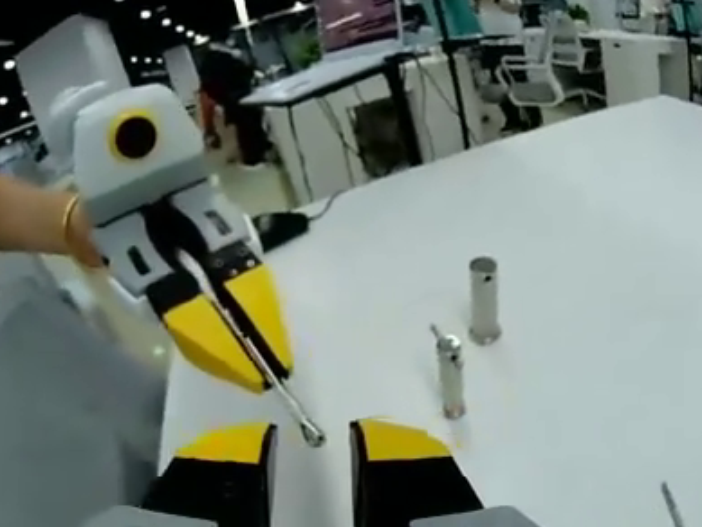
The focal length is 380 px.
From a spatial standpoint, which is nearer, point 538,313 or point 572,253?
point 538,313

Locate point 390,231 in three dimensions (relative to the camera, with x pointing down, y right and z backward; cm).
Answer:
(-3.7, 4.7, -45.0)

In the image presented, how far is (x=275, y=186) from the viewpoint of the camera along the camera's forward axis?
3019 mm

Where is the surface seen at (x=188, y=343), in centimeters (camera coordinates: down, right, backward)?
(3.2, -6.2, -13.6)

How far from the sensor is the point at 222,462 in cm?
8.1

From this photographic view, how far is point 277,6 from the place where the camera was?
4447mm

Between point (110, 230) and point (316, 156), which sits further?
point (316, 156)

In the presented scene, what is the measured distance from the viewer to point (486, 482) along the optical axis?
0.184m

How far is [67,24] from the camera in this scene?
261.9 cm

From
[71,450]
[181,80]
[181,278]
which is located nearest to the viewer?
[181,278]

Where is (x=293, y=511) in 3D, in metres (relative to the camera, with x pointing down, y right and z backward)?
(0.150, -0.030, -0.194)

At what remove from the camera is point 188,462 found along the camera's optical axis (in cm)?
7.8

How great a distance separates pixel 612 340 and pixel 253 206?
9.049 feet

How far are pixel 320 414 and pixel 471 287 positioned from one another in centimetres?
13.7

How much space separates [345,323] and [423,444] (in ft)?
0.803

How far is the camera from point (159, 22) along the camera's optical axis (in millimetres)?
4025

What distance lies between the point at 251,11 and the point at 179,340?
5.711 metres

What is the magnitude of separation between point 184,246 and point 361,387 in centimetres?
15.8

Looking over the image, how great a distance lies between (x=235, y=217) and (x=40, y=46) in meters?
4.672

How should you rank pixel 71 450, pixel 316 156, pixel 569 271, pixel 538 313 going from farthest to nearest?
pixel 316 156, pixel 569 271, pixel 538 313, pixel 71 450

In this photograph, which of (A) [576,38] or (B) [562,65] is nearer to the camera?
(A) [576,38]

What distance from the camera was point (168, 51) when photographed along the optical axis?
14.225 ft

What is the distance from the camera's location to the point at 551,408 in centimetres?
21.1
